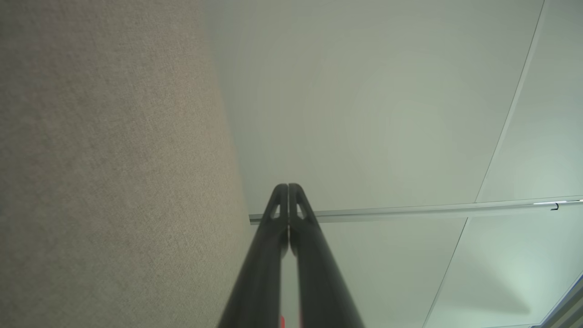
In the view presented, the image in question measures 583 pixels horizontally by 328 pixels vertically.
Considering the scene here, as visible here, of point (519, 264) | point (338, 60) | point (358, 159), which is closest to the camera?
point (338, 60)

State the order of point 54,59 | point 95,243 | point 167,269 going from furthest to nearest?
point 167,269 → point 95,243 → point 54,59

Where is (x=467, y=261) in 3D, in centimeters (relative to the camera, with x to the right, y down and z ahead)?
(84.1, 41.3, 103.5)

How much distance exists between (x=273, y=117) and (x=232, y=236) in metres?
0.477

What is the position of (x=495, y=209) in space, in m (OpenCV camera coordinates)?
(0.831, 0.140, 0.874)

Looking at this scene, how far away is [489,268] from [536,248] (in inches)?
8.53

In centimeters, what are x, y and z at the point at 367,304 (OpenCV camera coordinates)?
(43.5, 73.8, 124.7)

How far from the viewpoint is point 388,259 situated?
1.068m

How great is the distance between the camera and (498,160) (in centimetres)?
77.8

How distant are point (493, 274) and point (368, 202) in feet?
2.664

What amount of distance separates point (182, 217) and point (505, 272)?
1507mm

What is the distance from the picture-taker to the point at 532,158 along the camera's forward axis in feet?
2.523

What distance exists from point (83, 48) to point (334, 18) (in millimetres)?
653

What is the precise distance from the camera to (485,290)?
3.736ft

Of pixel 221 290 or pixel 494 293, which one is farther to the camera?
pixel 494 293

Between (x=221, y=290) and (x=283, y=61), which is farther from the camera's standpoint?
(x=283, y=61)

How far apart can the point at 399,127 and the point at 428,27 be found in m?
0.297

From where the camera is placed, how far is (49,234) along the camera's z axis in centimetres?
12.1

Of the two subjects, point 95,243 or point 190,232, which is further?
point 190,232

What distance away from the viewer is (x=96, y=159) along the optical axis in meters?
0.149

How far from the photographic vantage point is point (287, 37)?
646 mm

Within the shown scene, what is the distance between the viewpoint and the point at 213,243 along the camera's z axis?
320mm

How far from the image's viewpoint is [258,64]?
683 millimetres
